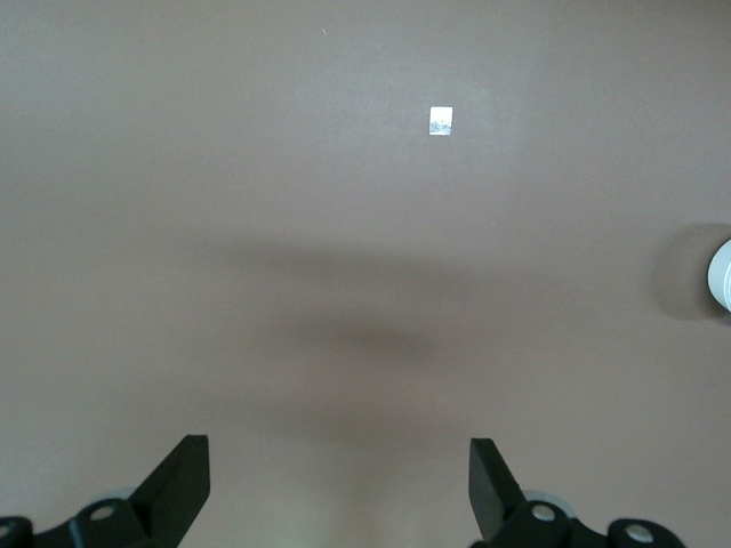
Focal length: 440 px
Compute the depth of pixel (626, 440) in camera coordinates. Tell me briefly.
Pixel (626, 440) sits 59.3 cm from the camera.
depth from camera for pixel (615, 86)
Tell me briefly.
The range from the camera to pixel (615, 86) is 48.4 cm.
distance camera pixel (243, 396)
Tell me briefly.
From the lens, pixel (243, 396) is about 60.5 cm away.
Estimate depth: pixel (194, 115). Tell me briefly.
From the lens, pixel (194, 115) is about 51.4 cm away.
